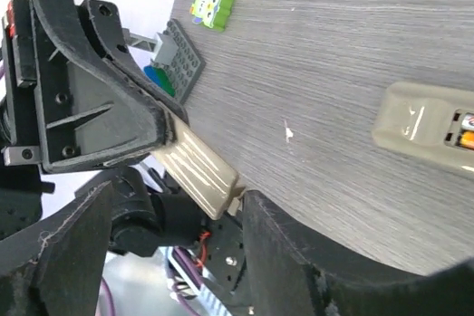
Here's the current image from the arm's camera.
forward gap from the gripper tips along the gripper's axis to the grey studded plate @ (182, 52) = 380 millimeters
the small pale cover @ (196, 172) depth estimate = 155 millimeters
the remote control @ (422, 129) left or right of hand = right
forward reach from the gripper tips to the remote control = 92 millimeters
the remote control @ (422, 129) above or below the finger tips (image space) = above
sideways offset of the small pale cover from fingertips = right by 8 millimeters
